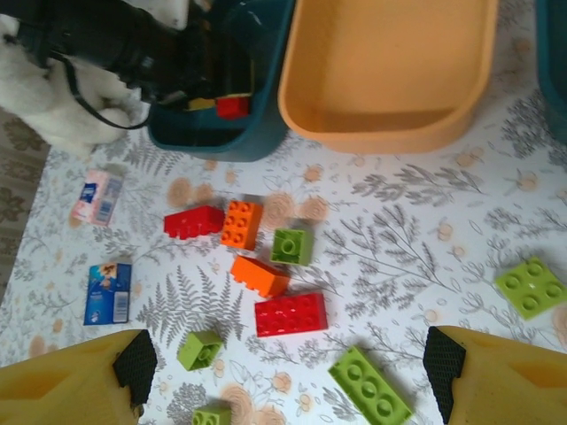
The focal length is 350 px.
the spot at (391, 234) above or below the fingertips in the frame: above
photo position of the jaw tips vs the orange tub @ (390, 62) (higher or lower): lower
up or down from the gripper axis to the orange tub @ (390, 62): up
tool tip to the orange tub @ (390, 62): 32 cm
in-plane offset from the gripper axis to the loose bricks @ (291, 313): 1 cm to the right / 14 cm down
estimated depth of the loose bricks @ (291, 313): 30 cm
